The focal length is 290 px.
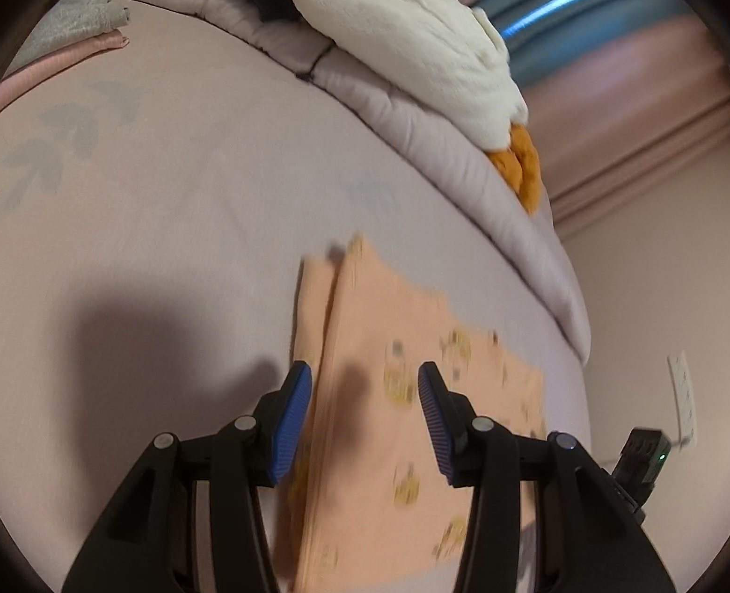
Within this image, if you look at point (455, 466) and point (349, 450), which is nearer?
point (455, 466)

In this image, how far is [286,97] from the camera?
257 millimetres

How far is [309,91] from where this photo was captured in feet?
0.949

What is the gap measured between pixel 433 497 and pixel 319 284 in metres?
0.173

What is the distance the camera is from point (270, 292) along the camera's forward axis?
0.551 ft

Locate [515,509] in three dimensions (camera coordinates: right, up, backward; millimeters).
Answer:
(33, -47, -44)

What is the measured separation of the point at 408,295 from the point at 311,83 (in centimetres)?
30.8

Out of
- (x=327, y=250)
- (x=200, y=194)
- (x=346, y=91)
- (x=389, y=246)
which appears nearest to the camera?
(x=200, y=194)

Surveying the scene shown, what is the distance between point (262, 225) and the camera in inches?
7.18

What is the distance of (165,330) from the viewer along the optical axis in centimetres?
11.8

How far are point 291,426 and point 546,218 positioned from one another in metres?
0.976

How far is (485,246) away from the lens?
424 mm

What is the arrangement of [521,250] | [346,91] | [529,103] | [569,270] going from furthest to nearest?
[529,103]
[569,270]
[521,250]
[346,91]

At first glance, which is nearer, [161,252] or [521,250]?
[161,252]

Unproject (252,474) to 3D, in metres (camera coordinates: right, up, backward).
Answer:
(-0.030, -0.047, -0.062)

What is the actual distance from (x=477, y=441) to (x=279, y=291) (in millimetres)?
140

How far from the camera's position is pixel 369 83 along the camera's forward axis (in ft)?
0.993

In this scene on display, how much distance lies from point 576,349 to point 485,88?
2.255 ft

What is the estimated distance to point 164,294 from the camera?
0.123 meters

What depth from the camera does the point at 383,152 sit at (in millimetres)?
336

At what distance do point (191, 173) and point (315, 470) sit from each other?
0.197m

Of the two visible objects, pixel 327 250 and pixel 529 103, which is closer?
pixel 327 250

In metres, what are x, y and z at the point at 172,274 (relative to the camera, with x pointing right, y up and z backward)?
(-0.103, 0.012, -0.130)
